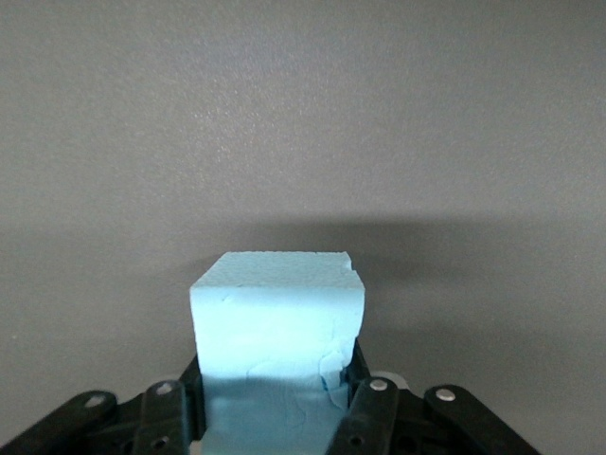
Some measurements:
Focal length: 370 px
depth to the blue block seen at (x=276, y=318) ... 4.7 in
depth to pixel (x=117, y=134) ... 6.7 in
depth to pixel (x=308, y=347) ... 4.8 in
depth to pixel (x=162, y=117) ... 6.7 in
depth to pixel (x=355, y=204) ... 6.9 in
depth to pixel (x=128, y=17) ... 6.5 in
